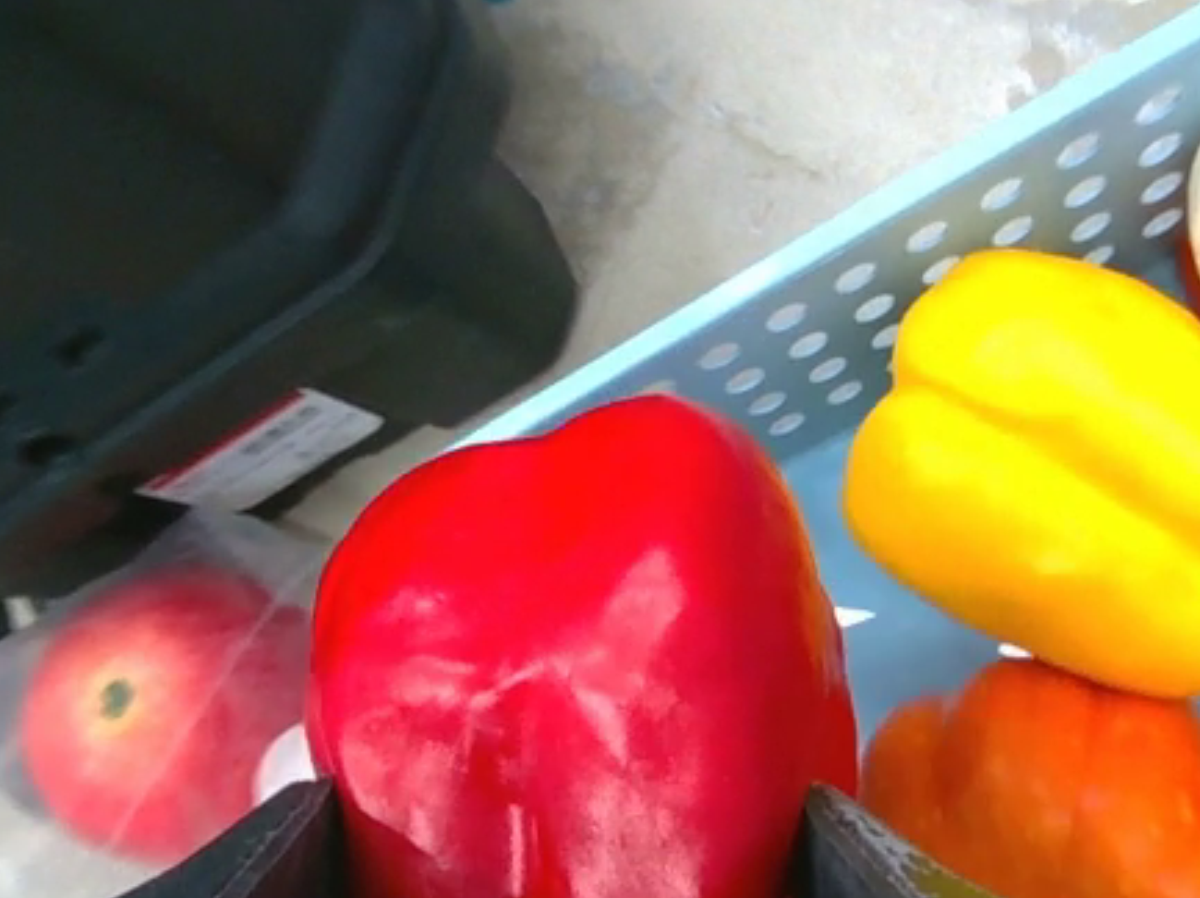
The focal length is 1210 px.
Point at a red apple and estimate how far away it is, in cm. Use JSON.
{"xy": [162, 705], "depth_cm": 27.4}
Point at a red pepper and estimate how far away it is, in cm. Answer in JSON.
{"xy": [577, 730], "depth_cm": 12.1}
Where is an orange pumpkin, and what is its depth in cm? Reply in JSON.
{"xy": [1051, 780], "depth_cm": 20.2}
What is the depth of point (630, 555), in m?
0.131
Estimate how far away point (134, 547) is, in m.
0.320
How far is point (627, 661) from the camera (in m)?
0.124
